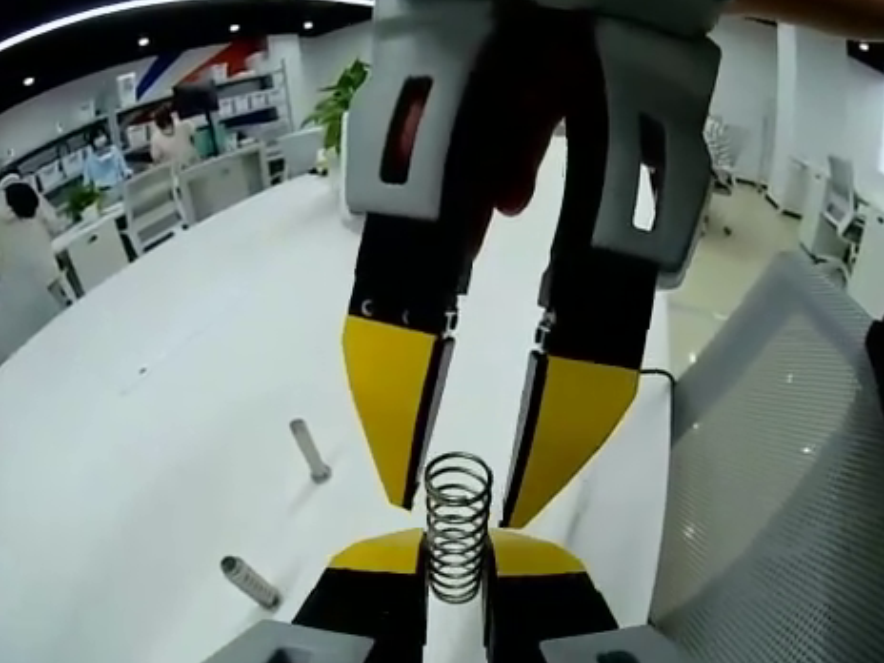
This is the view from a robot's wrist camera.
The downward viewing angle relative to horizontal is 34°.
